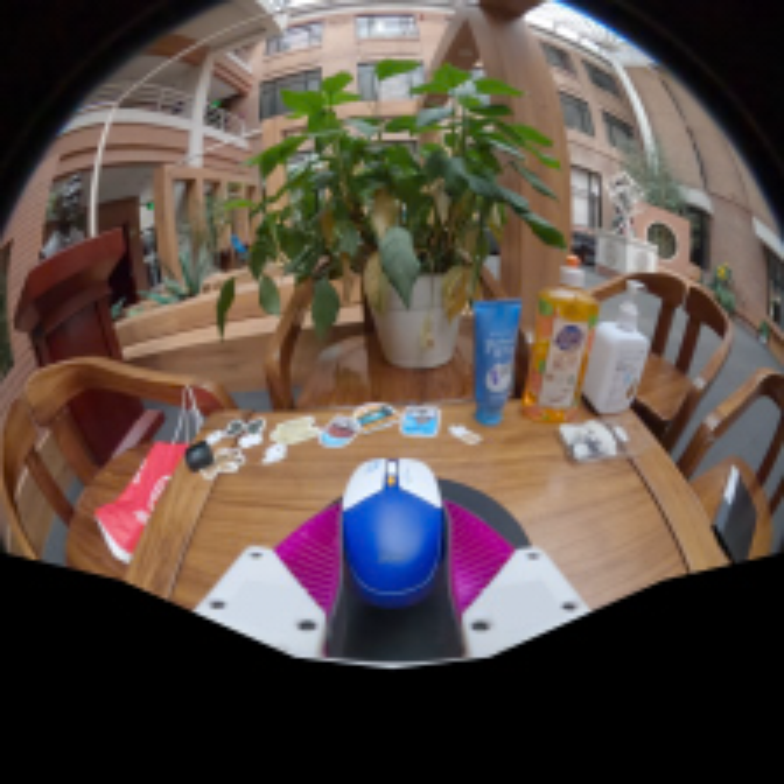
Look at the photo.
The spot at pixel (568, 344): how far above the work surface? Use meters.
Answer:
It's 0.118 m up.
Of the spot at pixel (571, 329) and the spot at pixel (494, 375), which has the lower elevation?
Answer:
The spot at pixel (494, 375) is lower.
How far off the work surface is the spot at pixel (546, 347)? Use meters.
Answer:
It's 0.109 m up.
